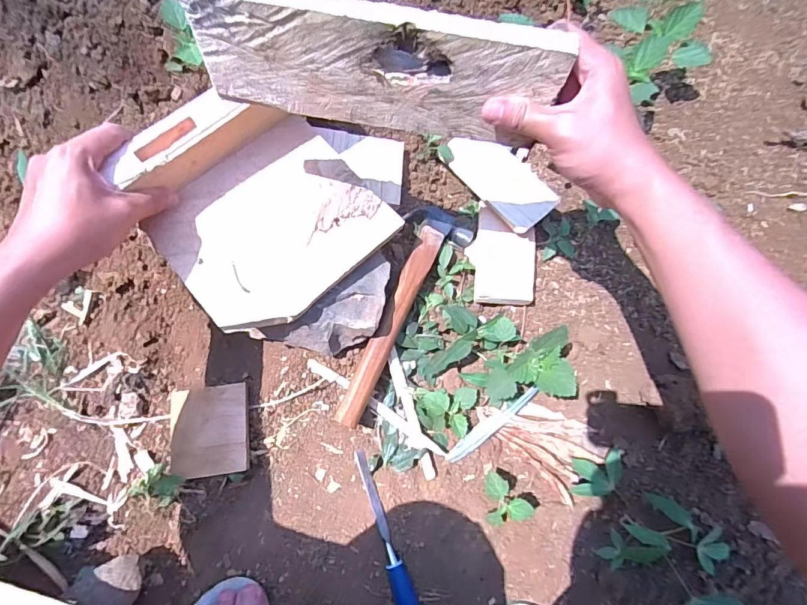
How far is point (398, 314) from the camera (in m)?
0.495
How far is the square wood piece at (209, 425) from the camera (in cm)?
49.5
